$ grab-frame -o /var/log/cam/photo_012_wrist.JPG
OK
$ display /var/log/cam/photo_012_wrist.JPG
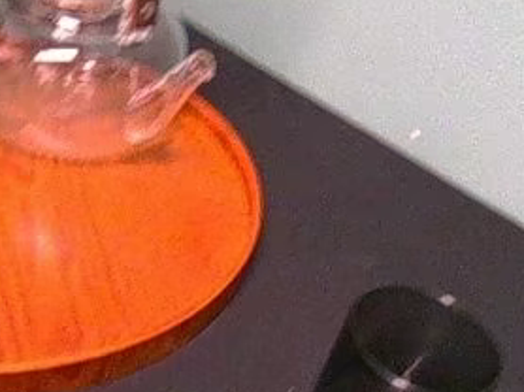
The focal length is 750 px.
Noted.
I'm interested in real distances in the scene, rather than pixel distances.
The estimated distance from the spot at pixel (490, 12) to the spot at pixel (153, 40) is 21.9 cm.
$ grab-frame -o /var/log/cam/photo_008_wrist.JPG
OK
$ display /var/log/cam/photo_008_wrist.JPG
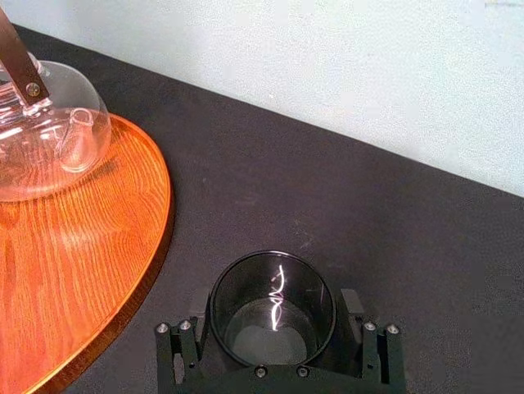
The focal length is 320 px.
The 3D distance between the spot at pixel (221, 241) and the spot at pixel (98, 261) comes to 9.5 cm.
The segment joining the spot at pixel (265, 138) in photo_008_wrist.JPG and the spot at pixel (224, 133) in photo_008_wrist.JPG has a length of 4.6 cm.
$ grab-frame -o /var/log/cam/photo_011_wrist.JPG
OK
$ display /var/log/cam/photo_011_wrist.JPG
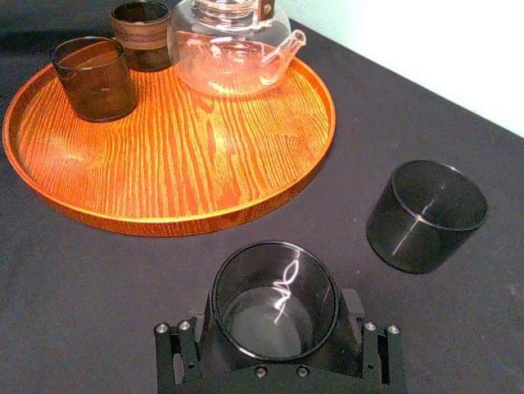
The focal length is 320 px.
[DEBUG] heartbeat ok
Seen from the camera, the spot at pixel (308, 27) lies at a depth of 51.1 cm.
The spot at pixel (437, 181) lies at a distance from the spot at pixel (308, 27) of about 37.5 cm.
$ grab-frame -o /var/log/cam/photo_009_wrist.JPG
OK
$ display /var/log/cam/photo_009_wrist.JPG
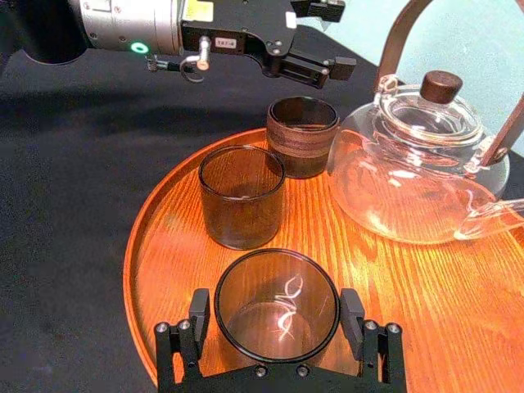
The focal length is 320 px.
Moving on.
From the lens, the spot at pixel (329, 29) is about 68.5 cm away.
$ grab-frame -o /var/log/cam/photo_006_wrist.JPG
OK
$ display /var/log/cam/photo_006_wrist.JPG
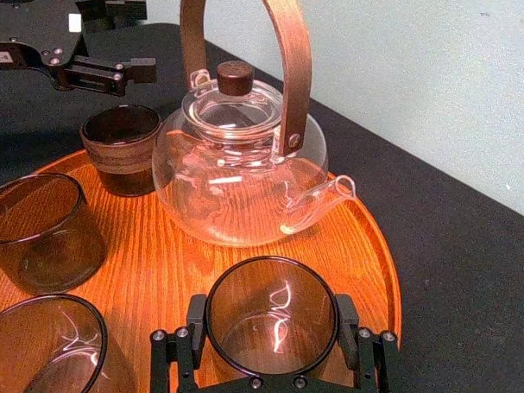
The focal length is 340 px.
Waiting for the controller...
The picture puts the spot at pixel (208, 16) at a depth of 61.6 cm.
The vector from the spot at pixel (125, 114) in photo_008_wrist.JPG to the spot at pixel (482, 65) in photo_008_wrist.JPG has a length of 36.3 cm.
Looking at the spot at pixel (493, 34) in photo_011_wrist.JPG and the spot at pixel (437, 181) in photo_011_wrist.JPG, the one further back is the spot at pixel (493, 34) in photo_011_wrist.JPG.
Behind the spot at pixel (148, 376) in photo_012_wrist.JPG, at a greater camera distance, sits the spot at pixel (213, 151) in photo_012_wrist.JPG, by 16.3 cm.
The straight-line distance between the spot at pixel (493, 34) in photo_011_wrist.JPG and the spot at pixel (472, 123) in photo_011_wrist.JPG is 9.4 cm.
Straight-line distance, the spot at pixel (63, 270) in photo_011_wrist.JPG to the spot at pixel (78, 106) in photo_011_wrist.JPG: 16.9 cm.
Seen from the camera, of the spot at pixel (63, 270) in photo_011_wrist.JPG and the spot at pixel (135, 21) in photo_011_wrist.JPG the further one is the spot at pixel (135, 21) in photo_011_wrist.JPG.
